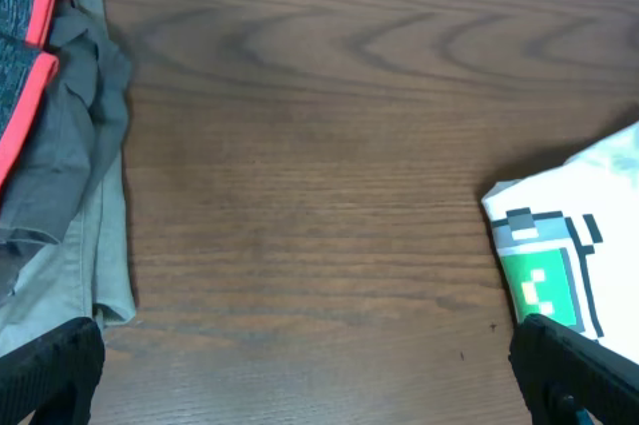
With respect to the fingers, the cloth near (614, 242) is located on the right.
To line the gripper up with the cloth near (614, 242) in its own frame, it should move 24.9 cm right and 12.5 cm down.
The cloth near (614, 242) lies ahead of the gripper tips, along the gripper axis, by 22.5 cm.
